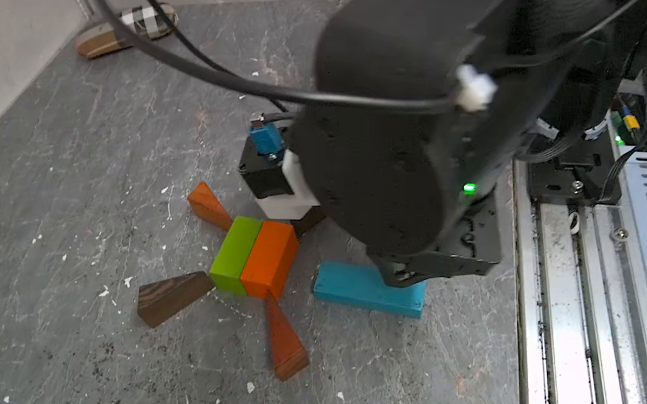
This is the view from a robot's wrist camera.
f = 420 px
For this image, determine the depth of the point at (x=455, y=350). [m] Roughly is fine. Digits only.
0.32
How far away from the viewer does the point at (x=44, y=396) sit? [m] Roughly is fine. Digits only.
0.34
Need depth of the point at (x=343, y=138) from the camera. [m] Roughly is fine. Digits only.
0.13
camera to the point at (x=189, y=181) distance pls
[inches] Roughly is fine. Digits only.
19
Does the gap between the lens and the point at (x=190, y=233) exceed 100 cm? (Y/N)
N
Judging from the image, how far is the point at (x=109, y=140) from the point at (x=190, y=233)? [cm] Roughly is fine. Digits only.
21
